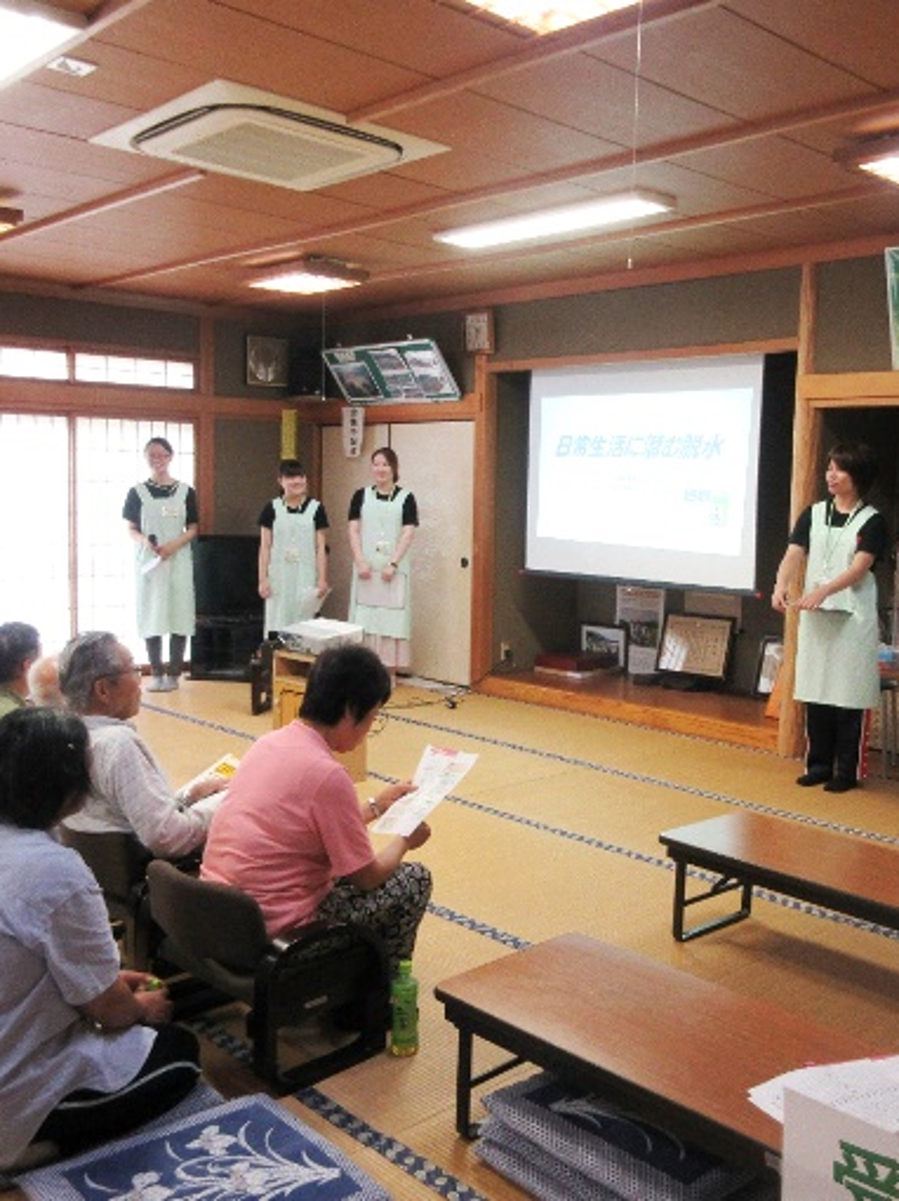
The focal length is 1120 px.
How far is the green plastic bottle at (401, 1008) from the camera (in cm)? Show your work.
Endpoints: (404, 958), (403, 1057)
True size ≈ 23.8 cm
Size in pixels = √((404 - 403)² + (1057 - 958)²) = 99 px
Depth = focal length × true size / size in pixels = 1120 × 23.8 / 99 = 269.3 cm
